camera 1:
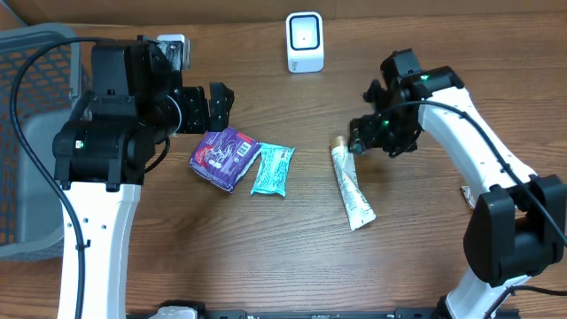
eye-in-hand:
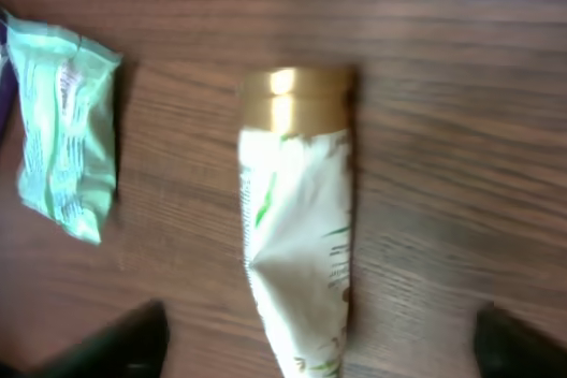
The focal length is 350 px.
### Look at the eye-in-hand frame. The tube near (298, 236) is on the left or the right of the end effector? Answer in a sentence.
The tube near (298, 236) lies to the gripper's left.

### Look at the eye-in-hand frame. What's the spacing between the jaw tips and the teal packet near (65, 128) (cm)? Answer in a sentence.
The gap from the gripper tips to the teal packet near (65, 128) is around 19 centimeters.

